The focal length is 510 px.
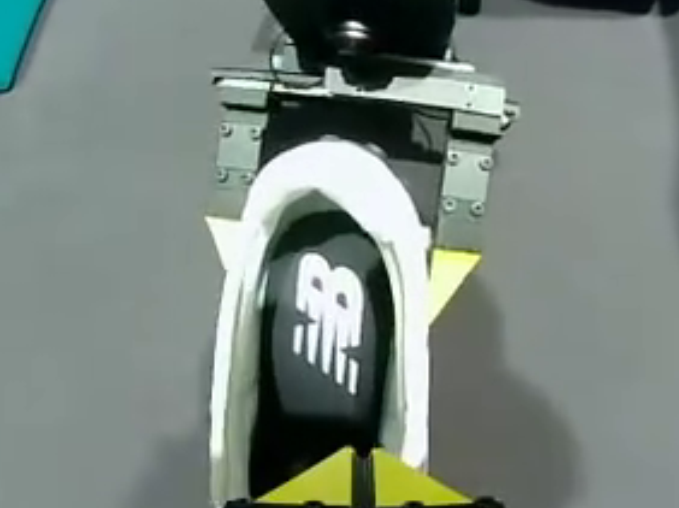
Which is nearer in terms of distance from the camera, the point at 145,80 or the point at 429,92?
the point at 429,92

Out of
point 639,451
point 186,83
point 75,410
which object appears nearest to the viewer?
point 639,451

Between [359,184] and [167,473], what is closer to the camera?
[359,184]

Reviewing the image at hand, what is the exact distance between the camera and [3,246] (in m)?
0.288

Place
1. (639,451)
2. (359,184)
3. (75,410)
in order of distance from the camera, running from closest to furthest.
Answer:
(359,184)
(639,451)
(75,410)

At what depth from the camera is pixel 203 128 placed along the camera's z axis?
292mm

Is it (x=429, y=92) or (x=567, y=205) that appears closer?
(x=429, y=92)

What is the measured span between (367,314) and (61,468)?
21.7 cm

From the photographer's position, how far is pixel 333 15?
0.537 ft

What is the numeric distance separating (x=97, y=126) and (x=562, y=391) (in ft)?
1.061

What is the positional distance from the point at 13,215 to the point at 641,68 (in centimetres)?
43.3

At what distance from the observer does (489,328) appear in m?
0.262

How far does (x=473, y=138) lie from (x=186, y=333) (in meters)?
0.180

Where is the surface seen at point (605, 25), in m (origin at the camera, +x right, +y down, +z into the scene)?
(0.180, -0.161, 0.292)

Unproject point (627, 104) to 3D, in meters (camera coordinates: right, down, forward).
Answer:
(0.183, -0.098, 0.281)

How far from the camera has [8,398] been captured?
0.270 metres

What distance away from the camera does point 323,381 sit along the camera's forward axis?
218 mm

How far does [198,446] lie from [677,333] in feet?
0.940

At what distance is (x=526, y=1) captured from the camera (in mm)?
298

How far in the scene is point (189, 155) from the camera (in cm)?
29.0

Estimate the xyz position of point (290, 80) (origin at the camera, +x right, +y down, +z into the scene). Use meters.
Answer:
(-0.023, -0.076, 0.215)

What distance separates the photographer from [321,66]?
0.690 feet

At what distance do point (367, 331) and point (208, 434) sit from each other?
0.382 feet
